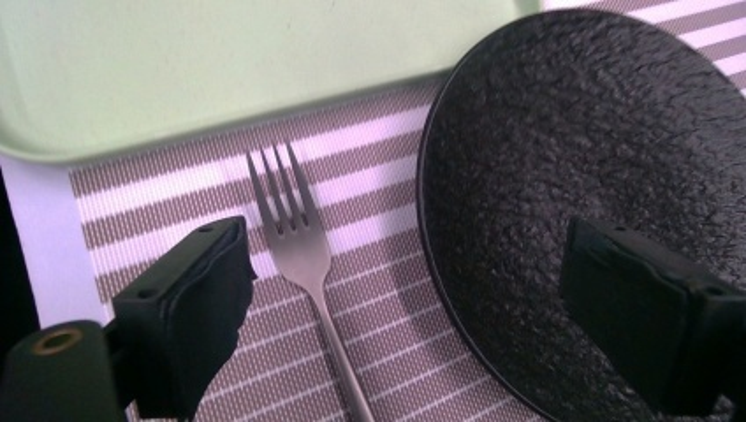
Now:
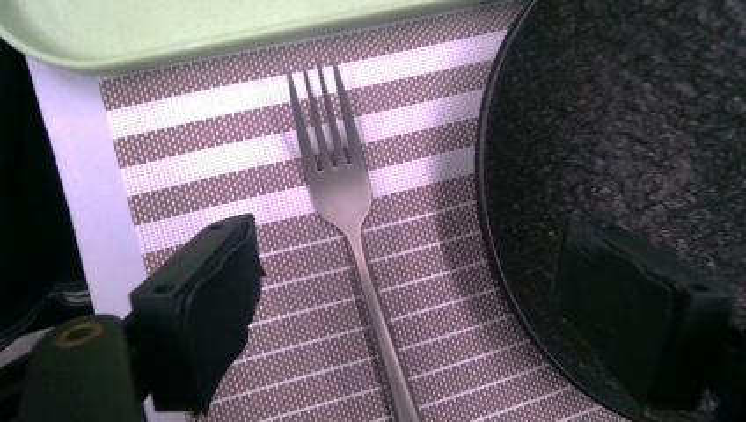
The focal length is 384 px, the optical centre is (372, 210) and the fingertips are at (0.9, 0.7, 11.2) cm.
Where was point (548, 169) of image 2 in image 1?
[482, 216]
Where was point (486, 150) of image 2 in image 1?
[425, 204]
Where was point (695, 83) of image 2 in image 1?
[589, 136]
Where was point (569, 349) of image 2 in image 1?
[524, 376]
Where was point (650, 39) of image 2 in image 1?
[547, 104]
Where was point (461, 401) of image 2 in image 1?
out of view
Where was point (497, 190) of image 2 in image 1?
[439, 238]
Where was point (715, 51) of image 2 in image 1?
[599, 111]
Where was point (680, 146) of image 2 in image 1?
[588, 187]
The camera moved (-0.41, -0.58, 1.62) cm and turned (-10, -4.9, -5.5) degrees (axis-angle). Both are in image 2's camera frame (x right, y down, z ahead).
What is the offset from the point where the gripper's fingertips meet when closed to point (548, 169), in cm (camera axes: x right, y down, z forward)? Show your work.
Same point in image 1: (482, 216)
Lens distortion: small
With the camera's turn undone = (482, 216) rotated by (10, 4.9, 5.5) degrees = (522, 160)
Shift in x = 522 - 548 = -26 px
Pixels from centre = 522 - 372 = 150 px
Depth = (focal length * move right - pixels from centre * move ahead) / shift = (384 * (-0.41) - 150 * 1.62) / (-26) = (-157.44 - 243) / (-26) = -400.44 / (-26) = 15.4 cm
Right of the camera = (x - centre x) * depth / focal length = (548 - 372) * 15.4 / 384 = 7.1 cm
Down from the camera = (y - centre y) * depth / focal length = (169 - 210) * 15.4 / 384 = -1.6 cm
From the fingertips = (right, down, depth) - fingertips = (7.1, -1.6, 15.4) - (0.9, 0.7, 11.2) = (6.2, -2.3, 4.2) cm
Would closing now pinch that exact spot? no
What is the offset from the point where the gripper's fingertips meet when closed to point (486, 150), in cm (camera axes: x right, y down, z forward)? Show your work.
Same point in image 1: (425, 204)
Lens distortion: small
With the camera's turn undone = (425, 204) rotated by (10, 4.9, 5.5) degrees = (464, 142)
Shift in x = 464 - 486 = -22 px
Pixels from centre = 464 - 372 = 92 px
Depth = (focal length * move right - pixels from centre * move ahead) / shift = (384 * (-0.41) - 92 * 1.62) / (-22) = (-157.44 - 149.04) / (-22) = -306.48 / (-22) = 13.9 cm
Right of the camera = (x - centre x) * depth / focal length = (486 - 372) * 13.9 / 384 = 4.1 cm
Down from the camera = (y - centre y) * depth / focal length = (150 - 210) * 13.9 / 384 = -2.2 cm
From the fingertips = (right, down, depth) - fingertips = (4.1, -2.2, 13.9) - (0.9, 0.7, 11.2) = (3.2, -2.9, 2.7) cm
Would closing now pinch that exact spot? no
